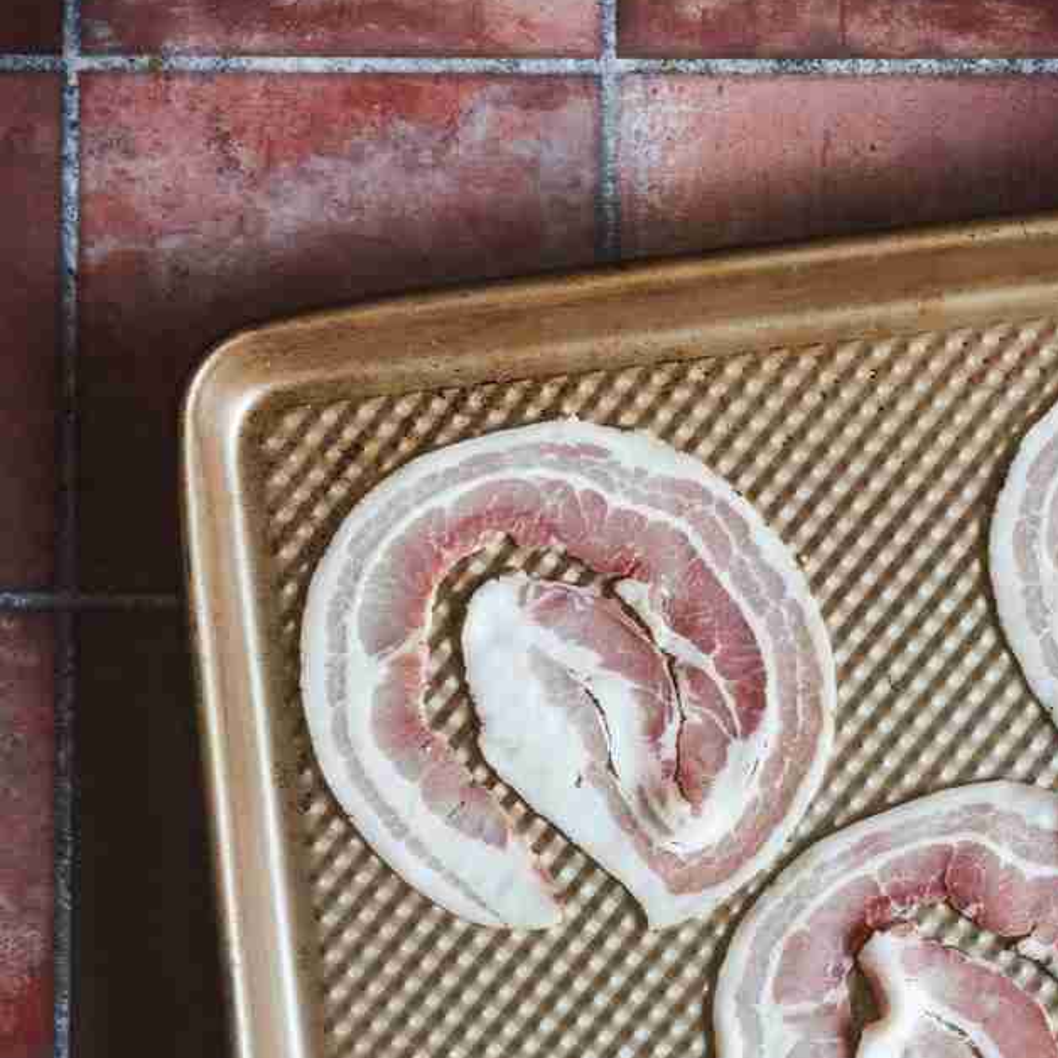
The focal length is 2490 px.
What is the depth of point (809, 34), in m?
0.48
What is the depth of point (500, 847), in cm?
47.0
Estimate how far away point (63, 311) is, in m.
0.49
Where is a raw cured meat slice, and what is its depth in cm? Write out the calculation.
Pixel: (571, 674)
Endpoints: (309, 603), (829, 743)
Apparent span = √((829 - 309)² + (743 - 603)²) = 539 px
True span ≈ 10.1 cm
Distance = focal length · true span / apparent span = 2490 · 10.1 / 539 = 46.7 cm
